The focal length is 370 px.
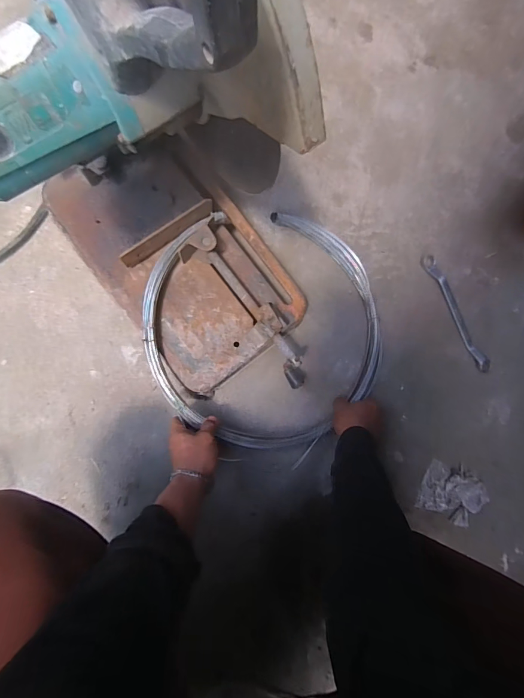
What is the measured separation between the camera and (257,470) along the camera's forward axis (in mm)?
656

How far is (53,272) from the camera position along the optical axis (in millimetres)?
658

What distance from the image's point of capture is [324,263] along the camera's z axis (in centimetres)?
72.2

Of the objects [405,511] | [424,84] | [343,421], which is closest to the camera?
[343,421]

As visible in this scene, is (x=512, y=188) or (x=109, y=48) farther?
(x=512, y=188)

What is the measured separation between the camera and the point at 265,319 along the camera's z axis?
0.540 m

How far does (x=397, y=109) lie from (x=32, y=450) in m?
0.959

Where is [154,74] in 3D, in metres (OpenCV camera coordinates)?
(-0.094, -0.238, 0.320)

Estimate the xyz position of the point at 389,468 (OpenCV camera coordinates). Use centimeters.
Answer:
(24.0, 22.4, 69.1)

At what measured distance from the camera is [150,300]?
57.5 centimetres

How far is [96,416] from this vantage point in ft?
2.092

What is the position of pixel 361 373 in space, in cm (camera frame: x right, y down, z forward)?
(18.5, 4.6, 68.6)

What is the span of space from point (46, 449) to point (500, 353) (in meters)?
0.849

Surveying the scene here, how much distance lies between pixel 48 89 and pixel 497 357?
31.14 inches

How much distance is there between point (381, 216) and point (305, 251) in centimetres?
17.4

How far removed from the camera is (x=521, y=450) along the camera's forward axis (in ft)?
2.313

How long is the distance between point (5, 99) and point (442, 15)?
37.30 inches

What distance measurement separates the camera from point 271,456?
25.91 inches

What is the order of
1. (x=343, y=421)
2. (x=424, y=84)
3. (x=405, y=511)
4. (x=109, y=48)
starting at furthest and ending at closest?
(x=424, y=84) → (x=405, y=511) → (x=343, y=421) → (x=109, y=48)

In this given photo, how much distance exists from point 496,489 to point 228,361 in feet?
1.821

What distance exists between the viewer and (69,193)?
0.602 metres

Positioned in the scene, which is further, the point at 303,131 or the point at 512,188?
the point at 512,188

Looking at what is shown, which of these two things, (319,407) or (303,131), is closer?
(303,131)
